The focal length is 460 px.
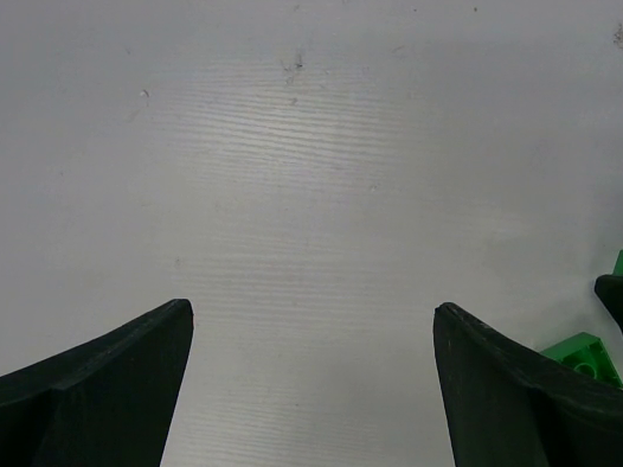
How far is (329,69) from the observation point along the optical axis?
28.2 cm

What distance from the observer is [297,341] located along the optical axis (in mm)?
280

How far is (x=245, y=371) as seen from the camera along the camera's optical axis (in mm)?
282

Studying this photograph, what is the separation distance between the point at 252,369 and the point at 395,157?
0.155m

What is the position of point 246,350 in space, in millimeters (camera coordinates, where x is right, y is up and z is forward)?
(-39, -72, 282)

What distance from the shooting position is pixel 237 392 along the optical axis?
0.282 meters

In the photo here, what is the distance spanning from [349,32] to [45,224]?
223mm

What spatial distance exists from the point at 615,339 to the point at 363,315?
0.151 m

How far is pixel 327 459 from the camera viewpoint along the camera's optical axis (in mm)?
277

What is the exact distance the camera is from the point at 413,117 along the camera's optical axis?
27.7 cm

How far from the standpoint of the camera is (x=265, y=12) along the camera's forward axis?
0.940 feet

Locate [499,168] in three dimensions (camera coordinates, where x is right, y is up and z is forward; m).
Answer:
(0.111, 0.038, 0.273)

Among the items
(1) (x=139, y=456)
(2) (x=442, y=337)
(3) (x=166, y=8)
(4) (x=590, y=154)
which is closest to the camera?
(1) (x=139, y=456)

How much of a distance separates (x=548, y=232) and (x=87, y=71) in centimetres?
29.8

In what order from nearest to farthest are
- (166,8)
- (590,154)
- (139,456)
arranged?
(139,456), (590,154), (166,8)

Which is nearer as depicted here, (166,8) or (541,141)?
(541,141)

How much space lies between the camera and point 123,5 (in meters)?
0.294

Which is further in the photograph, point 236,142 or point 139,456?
point 236,142

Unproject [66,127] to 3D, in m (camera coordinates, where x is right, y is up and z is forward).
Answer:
(-0.152, 0.066, 0.295)

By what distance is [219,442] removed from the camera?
282mm

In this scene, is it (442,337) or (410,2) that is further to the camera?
(410,2)

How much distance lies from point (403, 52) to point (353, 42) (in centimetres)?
3.0

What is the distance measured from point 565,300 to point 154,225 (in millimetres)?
253
